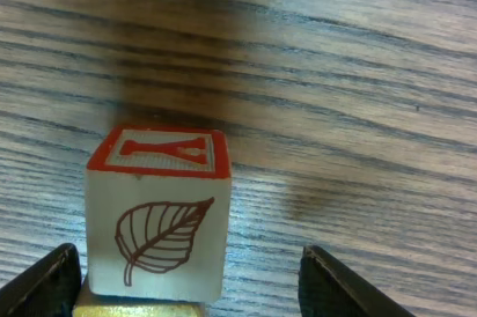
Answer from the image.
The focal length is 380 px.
At what distance from the camera does the block at <159, 182> appear? Roughly is fine. From where the picture was taken, the block at <159, 182> is about 3 in away.
